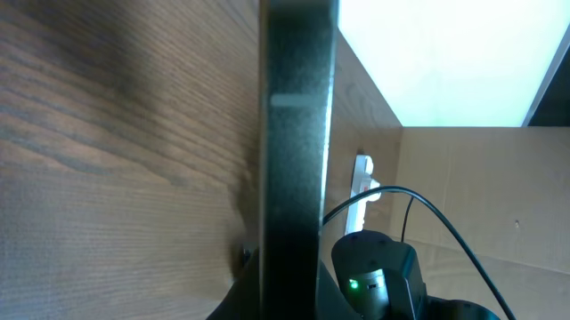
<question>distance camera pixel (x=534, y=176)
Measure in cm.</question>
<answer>It's roughly 84.0cm from the lens.</answer>
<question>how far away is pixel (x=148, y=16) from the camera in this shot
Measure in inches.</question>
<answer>Roughly 9.8in from the viewpoint.</answer>
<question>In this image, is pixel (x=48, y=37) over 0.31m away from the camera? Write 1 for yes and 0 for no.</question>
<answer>0</answer>
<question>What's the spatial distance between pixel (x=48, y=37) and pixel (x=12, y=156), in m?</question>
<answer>Close to 0.082m.</answer>
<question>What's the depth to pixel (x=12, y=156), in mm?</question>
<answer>Approximately 184mm.</answer>
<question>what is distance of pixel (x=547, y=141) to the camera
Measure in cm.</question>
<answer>The camera is 83.8cm from pixel (x=547, y=141).</answer>
